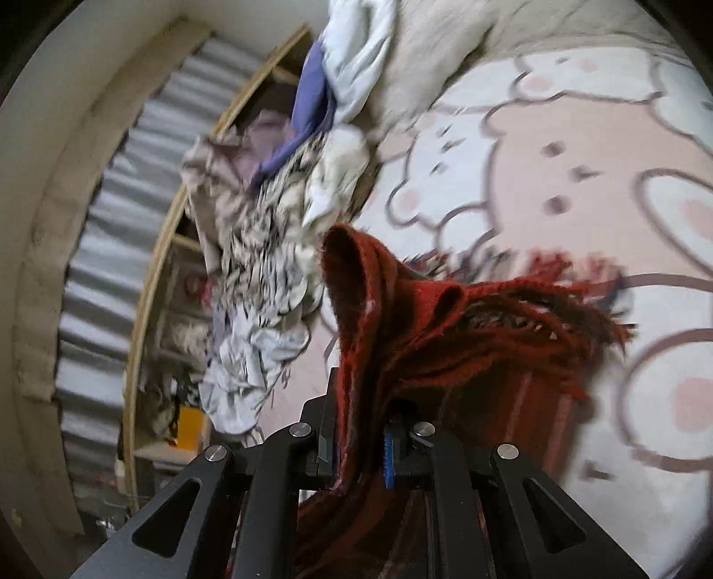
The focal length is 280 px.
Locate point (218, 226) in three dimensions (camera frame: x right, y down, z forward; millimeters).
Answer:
(-336, -189, 576)

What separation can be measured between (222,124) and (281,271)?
1.952ft

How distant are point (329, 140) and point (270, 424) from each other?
1.852 ft

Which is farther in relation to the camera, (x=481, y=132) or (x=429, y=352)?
(x=481, y=132)

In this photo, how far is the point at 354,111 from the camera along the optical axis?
18.52 inches

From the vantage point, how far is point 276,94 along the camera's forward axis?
2.337ft

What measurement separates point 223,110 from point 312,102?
704 mm

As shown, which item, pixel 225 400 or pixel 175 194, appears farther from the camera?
pixel 175 194

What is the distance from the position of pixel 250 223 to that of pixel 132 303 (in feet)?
2.34

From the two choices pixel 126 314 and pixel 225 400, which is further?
pixel 126 314

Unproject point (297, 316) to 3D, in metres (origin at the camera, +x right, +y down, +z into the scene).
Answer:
(-0.107, 0.018, 0.472)

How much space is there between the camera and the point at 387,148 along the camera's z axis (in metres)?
0.50

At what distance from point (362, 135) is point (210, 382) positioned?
643 mm

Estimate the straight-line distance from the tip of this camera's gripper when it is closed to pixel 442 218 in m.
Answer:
0.29

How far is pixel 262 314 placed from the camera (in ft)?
1.54

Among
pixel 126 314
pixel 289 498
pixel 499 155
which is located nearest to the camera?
pixel 289 498

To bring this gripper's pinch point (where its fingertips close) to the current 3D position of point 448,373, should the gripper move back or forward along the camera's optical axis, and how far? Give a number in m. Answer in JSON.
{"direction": "back", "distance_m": 0.034}

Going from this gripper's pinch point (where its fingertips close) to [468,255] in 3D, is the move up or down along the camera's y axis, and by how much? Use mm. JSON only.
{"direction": "up", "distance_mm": 95}

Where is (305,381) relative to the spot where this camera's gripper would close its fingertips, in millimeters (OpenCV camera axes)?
(-92, 90, 318)

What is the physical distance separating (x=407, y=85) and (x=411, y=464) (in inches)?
23.00

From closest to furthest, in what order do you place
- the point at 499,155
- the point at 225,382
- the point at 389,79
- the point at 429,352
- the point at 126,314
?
the point at 429,352 → the point at 499,155 → the point at 389,79 → the point at 225,382 → the point at 126,314

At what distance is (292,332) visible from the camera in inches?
18.34

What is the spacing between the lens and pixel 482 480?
60mm

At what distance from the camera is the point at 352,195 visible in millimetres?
482

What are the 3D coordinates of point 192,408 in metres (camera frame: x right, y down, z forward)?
(-0.552, 0.340, 0.746)

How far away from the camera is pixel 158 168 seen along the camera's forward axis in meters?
0.75

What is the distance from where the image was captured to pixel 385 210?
1.476 feet
